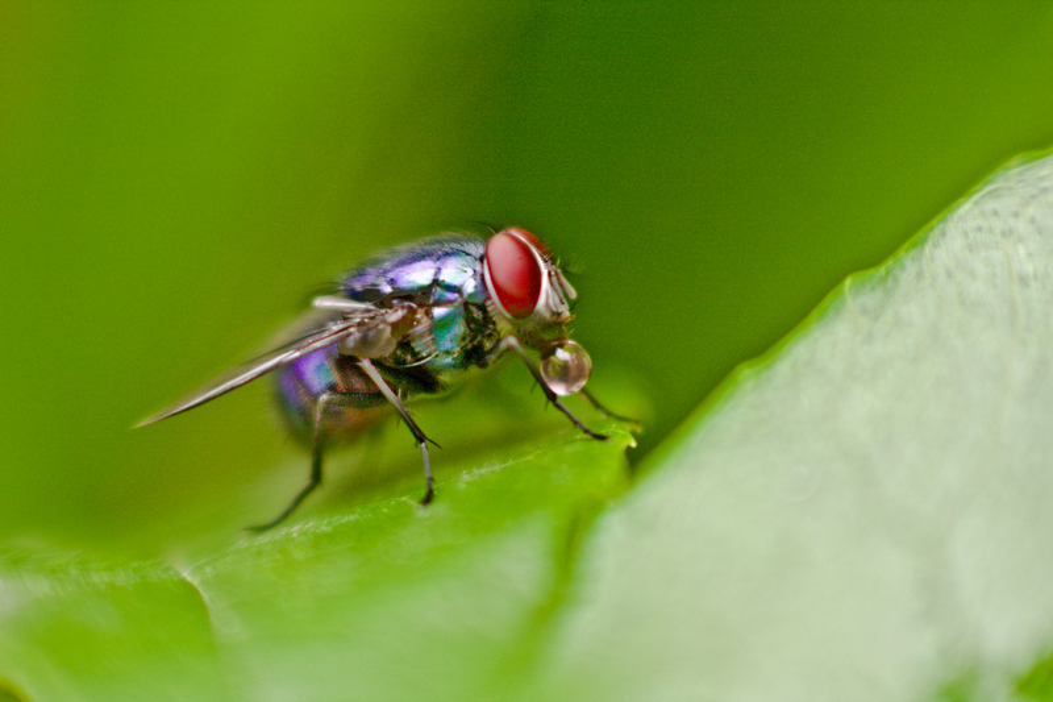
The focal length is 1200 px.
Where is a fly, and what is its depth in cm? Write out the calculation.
Location: (416, 339)
Endpoints: (140, 426), (570, 287)
Size in the image = sqrt((570 - 140)^2 + (426 - 287)^2) = 452 px
Actual size: about 1.1 cm
Depth = focal length * actual size / size in the image = 1200 * 1.1 / 452 = 2.9 cm
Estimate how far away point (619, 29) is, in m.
0.03
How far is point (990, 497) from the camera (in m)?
0.02
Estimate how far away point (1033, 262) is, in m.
0.02
